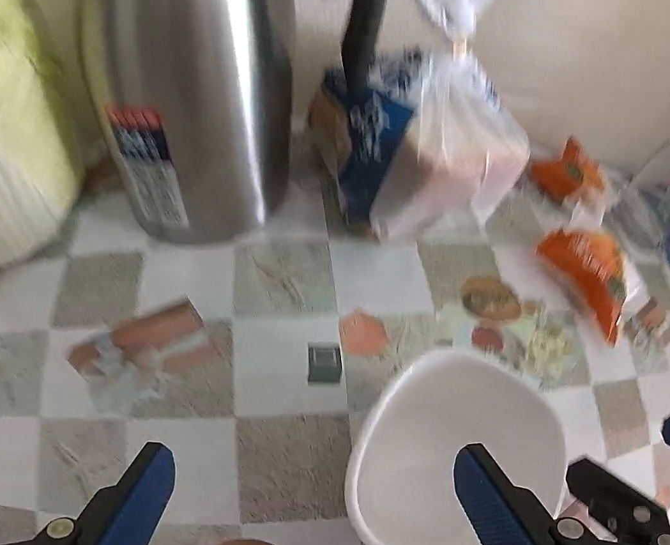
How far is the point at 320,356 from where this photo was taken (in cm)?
23.4

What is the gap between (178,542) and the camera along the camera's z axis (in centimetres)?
16.3

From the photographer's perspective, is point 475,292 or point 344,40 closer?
point 344,40

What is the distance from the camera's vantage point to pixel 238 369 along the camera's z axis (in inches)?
8.75

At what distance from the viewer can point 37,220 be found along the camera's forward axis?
0.680 ft

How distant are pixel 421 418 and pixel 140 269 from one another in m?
0.21

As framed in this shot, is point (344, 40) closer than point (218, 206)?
Yes

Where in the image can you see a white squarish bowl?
(448,466)

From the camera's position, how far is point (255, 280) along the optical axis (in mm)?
257

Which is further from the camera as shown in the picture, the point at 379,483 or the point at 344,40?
the point at 379,483

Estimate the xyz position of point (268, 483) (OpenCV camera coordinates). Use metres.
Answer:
(-0.036, 0.115, 0.190)

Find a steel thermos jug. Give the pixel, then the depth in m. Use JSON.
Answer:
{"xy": [186, 89], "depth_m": 0.173}

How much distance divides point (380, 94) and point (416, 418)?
0.19 metres

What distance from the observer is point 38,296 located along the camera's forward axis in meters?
0.23

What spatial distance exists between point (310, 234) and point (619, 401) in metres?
0.28

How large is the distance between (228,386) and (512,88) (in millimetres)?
377

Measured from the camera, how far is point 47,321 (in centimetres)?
21.8

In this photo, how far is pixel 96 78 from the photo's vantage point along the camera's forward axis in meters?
0.16

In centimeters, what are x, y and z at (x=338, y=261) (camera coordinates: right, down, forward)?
(0.3, -0.8, 27.2)
